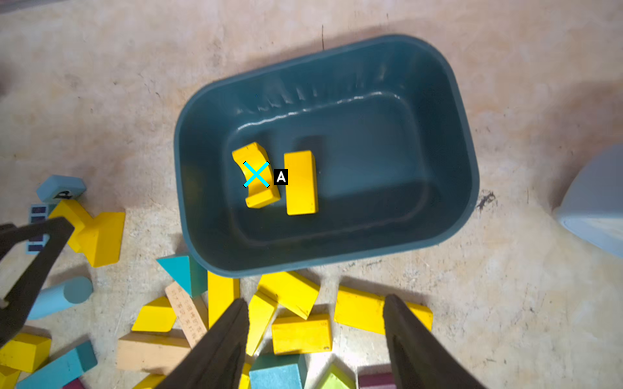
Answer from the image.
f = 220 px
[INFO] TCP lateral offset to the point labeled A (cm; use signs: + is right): -6
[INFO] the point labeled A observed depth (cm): 23
